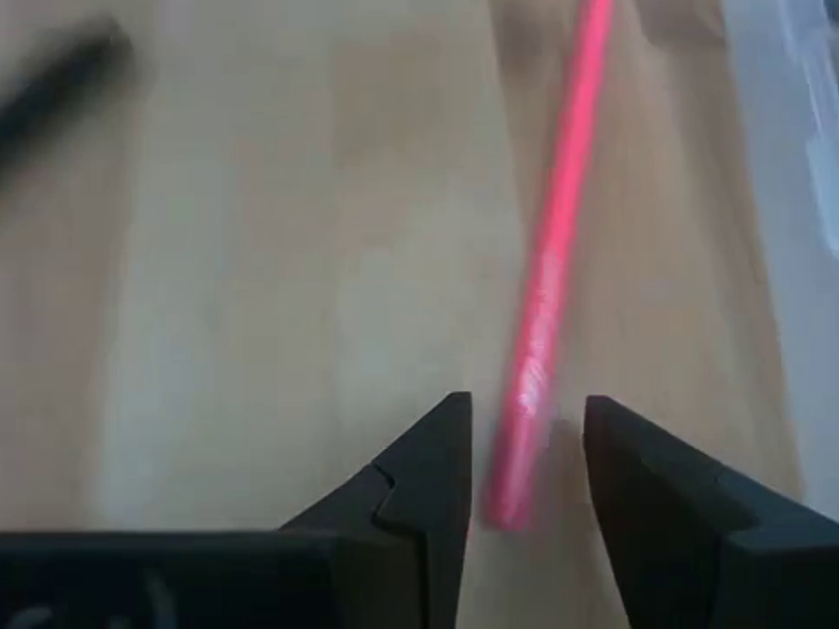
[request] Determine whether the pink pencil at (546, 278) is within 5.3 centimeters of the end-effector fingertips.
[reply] Yes.
